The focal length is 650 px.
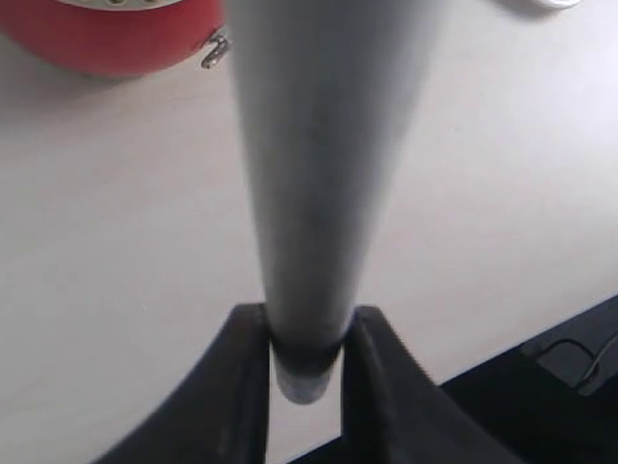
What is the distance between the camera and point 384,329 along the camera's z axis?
0.107m

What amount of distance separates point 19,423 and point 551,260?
11.85 inches

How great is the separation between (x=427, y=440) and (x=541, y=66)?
0.377 m

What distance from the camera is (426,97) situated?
1.246 ft

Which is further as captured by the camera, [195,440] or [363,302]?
[363,302]

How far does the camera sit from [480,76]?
1.285 feet

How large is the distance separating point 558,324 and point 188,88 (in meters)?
0.255

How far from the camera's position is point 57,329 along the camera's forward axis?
0.312 metres

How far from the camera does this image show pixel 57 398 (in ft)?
1.017

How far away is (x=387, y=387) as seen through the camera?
89 millimetres

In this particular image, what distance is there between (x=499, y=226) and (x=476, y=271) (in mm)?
31

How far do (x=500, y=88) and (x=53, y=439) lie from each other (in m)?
0.311

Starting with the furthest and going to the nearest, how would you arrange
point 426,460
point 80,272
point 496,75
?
1. point 496,75
2. point 80,272
3. point 426,460

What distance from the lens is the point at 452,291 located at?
0.375m

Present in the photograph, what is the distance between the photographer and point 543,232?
0.396m

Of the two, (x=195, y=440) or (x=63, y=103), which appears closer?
(x=195, y=440)

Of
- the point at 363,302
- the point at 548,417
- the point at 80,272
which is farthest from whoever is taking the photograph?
the point at 548,417

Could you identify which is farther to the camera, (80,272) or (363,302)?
(363,302)

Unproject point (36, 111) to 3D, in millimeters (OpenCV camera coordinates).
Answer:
(-134, -59, 315)

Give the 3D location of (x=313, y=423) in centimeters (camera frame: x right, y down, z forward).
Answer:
(0.2, 9.9, 34.6)

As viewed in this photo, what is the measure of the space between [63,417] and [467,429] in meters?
0.273

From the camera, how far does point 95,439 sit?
0.314 m

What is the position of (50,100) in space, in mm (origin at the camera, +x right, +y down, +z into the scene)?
(-128, -65, 317)
